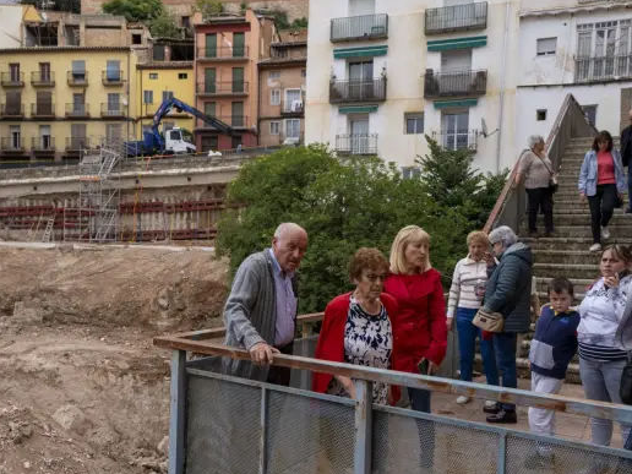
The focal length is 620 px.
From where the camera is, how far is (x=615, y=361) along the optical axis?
4.32 metres

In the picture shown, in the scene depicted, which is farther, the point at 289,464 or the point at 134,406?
the point at 134,406

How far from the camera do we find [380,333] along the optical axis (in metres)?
3.92

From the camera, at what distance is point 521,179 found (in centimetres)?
1022

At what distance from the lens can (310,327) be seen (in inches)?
246

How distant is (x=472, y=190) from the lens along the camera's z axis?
1757 centimetres

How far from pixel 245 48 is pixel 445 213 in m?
36.0

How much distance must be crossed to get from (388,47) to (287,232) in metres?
27.1

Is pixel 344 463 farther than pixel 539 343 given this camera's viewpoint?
No

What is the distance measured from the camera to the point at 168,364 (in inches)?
618

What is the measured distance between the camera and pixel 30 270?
21.8 m

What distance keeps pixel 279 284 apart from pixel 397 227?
8567 millimetres

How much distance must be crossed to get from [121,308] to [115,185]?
14.3 meters

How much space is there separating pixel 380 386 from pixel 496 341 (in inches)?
96.1

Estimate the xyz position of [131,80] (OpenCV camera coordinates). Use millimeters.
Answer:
(-13713, -11567, 46704)

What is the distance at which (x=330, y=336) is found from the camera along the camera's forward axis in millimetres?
3837

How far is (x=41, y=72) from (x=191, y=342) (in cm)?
4878

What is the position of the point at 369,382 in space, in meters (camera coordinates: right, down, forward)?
(0.25, 0.68, 2.88)

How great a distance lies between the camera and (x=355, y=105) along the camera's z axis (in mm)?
29597

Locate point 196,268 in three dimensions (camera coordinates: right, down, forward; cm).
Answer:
(-390, 106, 2020)

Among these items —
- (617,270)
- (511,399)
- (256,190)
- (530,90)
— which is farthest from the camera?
(530,90)

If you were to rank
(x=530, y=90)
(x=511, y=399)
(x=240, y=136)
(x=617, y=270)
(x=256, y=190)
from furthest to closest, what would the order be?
1. (x=240, y=136)
2. (x=530, y=90)
3. (x=256, y=190)
4. (x=617, y=270)
5. (x=511, y=399)

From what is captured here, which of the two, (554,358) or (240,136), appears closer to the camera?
(554,358)
